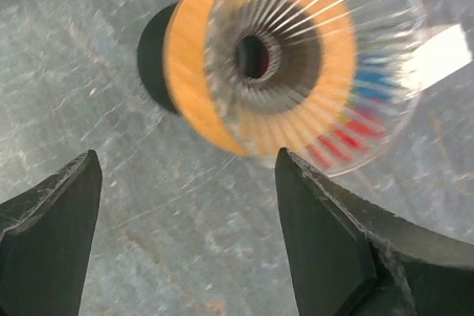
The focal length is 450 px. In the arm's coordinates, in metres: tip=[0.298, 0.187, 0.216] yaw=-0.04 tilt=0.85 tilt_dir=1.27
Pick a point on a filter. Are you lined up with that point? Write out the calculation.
Filter: at (316, 22)
Going straight down, the gripper lands at: (112, 113)
Gap right in the picture ≈ 0.085 m
Gap up in the picture ≈ 0.055 m
Picture right, in the arm's axes = (cos(yaw), sin(yaw)) = (cos(-0.04), sin(-0.04)) = (0.999, -0.040)
Picture up, in the arm's axes = (-sin(yaw), cos(yaw)) = (0.040, 0.999)
Move = gap right · picture right + gap up · picture up = 0.085 · (0.999, -0.040) + 0.055 · (0.040, 0.999) = (0.087, 0.052) m
New position = tip + move = (0.298, 0.187) + (0.087, 0.052) = (0.385, 0.239) m
Length of the move = √(0.087² + 0.052²) = 0.101 m
Lined up (within 0.02 m)? 0.101 ≥ 0.02, so no
